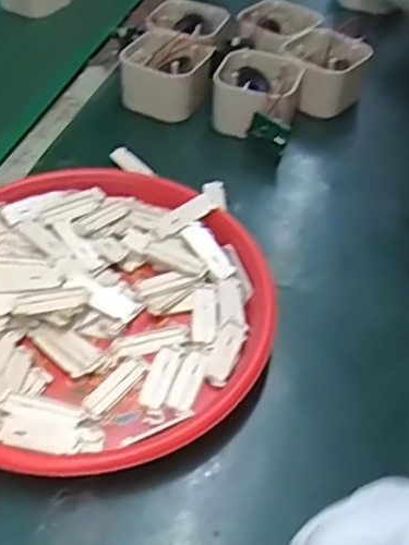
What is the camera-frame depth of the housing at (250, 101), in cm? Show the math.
Edge pixels: (212, 93), (299, 93)
Real span across the view ≈ 9.7 cm
Span in the image = 299 - 212 = 87 px
Focal length ≈ 610 px
Distance from the camera = focal length · real span / span in the image = 610 · 9.7 / 87 = 68.0 cm
